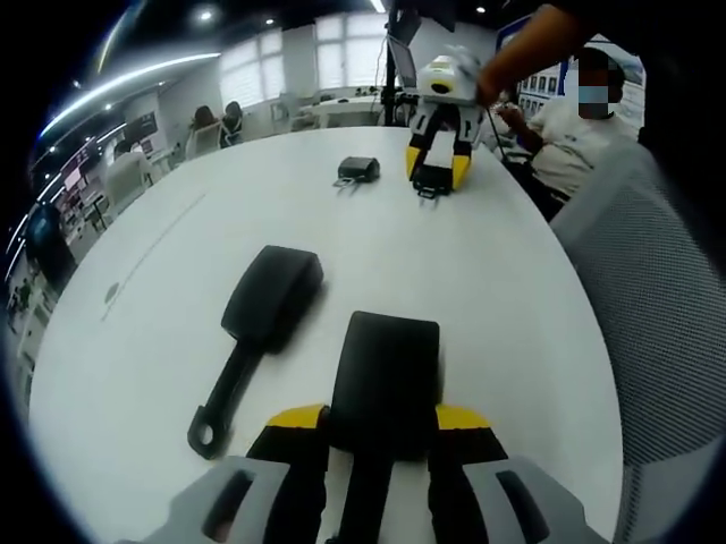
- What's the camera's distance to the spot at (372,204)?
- around 26.8 centimeters
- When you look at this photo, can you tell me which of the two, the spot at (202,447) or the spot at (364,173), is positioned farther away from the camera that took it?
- the spot at (364,173)
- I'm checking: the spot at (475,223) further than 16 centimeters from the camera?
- yes
